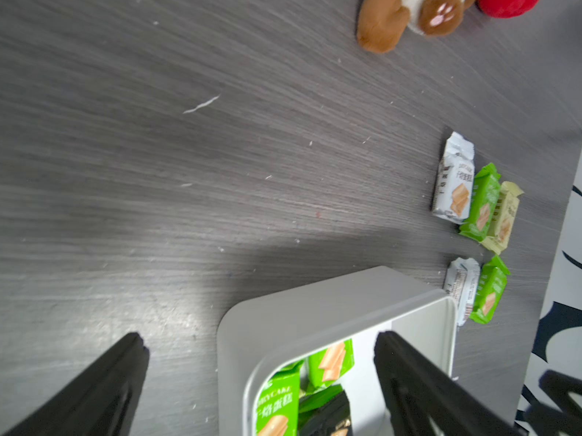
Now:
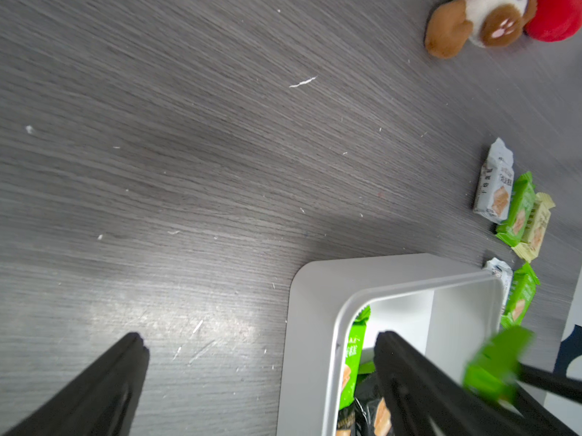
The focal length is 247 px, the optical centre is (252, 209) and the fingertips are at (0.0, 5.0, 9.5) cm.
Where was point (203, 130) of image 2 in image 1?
[70, 182]
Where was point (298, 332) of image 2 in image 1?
[224, 387]
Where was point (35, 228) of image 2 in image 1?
out of view
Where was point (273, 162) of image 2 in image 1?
[174, 202]
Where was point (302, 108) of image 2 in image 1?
[205, 134]
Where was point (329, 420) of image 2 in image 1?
out of view
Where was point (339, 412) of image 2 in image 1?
out of view
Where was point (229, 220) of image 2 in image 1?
[124, 278]
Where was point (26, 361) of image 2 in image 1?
out of view
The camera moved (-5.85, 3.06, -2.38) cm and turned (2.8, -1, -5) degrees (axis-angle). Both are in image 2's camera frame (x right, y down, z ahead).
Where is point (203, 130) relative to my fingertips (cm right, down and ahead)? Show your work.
Same point in image 1: (70, 182)
Lens distortion: small
With the camera's turn undone = (70, 182) rotated by (-2.8, 1, 5) degrees = (80, 179)
Disparity in x = 80 − 203 = -123 px
Pixels from centre = 80 − 252 = -172 px
Depth = (focal length × move right − pixels from centre × move ahead) / disparity = (247 × (-5.85) − (-172) × (-2.38)) / (-123) = (-1444.95 − 409.36) / (-123) = -1854.31 / (-123) = 15.1 cm
Right of the camera ≈ -3.0 cm
Down from the camera ≈ -4.5 cm
From the fingertips = (right, down, depth) − fingertips = (-3.0, -4.5, 15.1) − (0.0, 5.0, 9.5) = (-3.0, -9.5, 5.6) cm
Would the fingertips close on that exact spot? no
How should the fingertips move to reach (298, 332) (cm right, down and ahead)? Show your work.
Same point in image 1: (224, 387)
Lens distortion: small
With the camera's turn undone = (224, 387) rotated by (-2.8, 1, 5) degrees = (211, 402)
Disparity in x = 211 − 298 = -87 px
Pixels from centre = 211 − 252 = -41 px
Depth = (focal length × move right − pixels from centre × move ahead) / disparity = (247 × (-5.85) − (-41) × (-2.38)) / (-87) = (-1444.95 − 97.58) / (-87) = -1542.53 / (-87) = 17.7 cm
Right of the camera ≈ 3.3 cm
Down from the camera ≈ 8.3 cm
From the fingertips = (right, down, depth) − fingertips = (3.3, 8.3, 17.7) − (0.0, 5.0, 9.5) = (3.3, 3.3, 8.2) cm
Would the fingertips close on that exact spot? no
